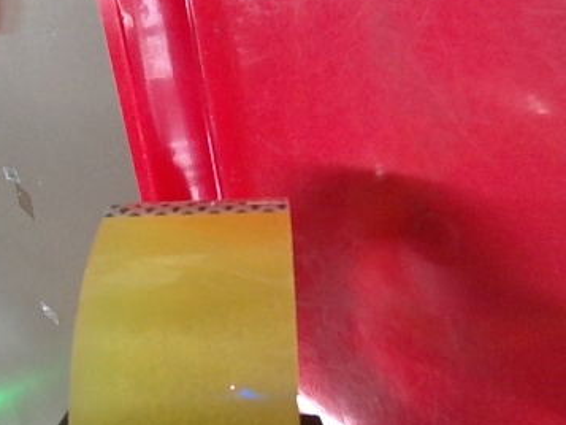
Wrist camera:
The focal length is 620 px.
Q: Which of the point at (474, 5) and the point at (62, 80) is at the greater distance from the camera?
A: The point at (62, 80)
Q: Is it the point at (54, 311) or the point at (444, 173) that's closer to the camera?
A: The point at (444, 173)
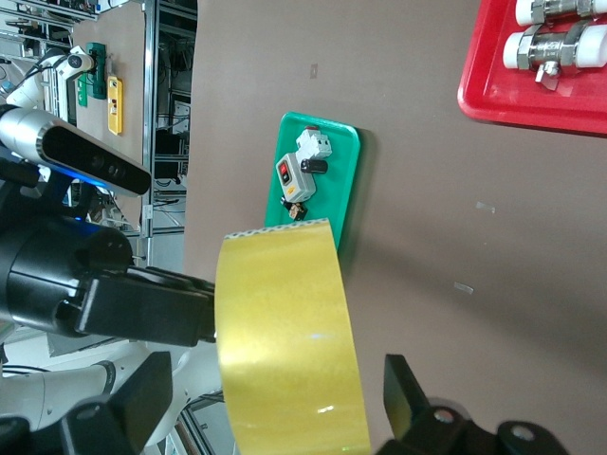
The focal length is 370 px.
Q: Which of the point at (405, 77) and the point at (228, 218) is at the greater distance from the camera?
A: The point at (228, 218)
Q: Is it the point at (160, 374) or the point at (526, 332) that's closer to the camera?
A: The point at (160, 374)
